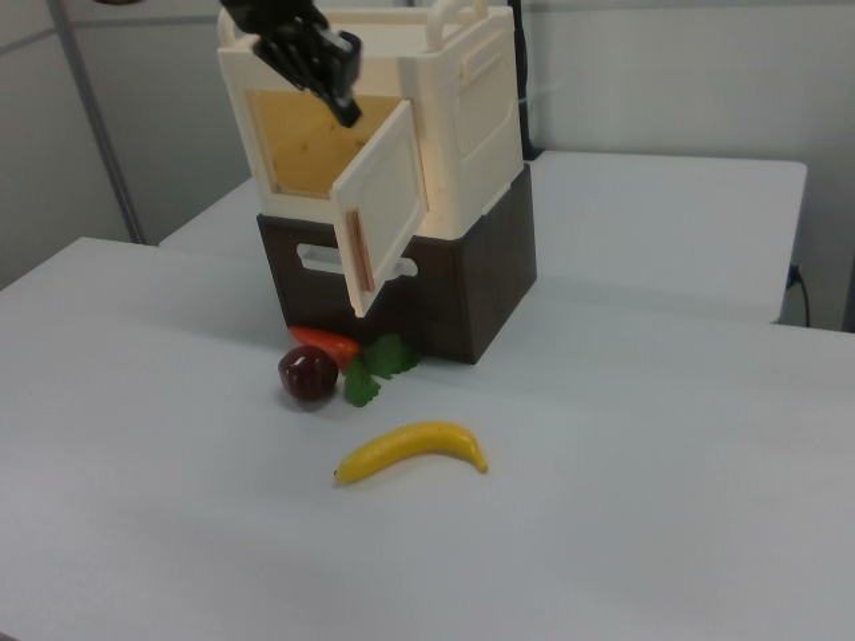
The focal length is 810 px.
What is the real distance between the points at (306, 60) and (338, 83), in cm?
3.3
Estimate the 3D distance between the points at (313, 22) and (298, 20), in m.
0.012
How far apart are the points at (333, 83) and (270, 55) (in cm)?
7.3
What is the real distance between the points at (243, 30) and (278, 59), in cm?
7.3
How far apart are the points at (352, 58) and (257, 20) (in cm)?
8.2
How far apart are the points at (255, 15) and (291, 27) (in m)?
0.037
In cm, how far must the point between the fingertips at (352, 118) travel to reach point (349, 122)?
1.3
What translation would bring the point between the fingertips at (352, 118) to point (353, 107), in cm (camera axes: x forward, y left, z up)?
-2.1, -0.3, 0.5
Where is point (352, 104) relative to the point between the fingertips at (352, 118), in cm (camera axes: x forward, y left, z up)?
-2.3, -0.2, 0.7
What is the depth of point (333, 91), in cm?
72.9
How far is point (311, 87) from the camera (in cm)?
74.1
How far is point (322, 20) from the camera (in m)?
0.672
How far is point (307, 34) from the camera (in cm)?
67.0
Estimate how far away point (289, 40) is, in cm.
69.6
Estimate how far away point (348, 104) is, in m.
0.747
